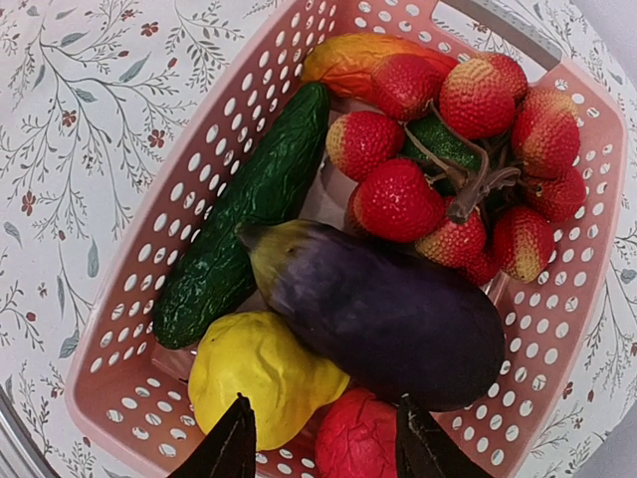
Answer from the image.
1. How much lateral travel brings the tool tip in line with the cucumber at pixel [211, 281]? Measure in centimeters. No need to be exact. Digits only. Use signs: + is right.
-5
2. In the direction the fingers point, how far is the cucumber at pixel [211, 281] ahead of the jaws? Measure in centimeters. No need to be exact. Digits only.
7
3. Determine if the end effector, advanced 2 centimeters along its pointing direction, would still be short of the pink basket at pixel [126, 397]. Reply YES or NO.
YES.
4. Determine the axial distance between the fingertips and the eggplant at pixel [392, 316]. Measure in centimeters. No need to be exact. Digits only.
5
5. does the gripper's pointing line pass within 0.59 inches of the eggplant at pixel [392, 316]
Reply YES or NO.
NO.
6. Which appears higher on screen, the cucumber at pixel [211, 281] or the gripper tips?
The cucumber at pixel [211, 281].
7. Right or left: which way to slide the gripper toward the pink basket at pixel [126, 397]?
left
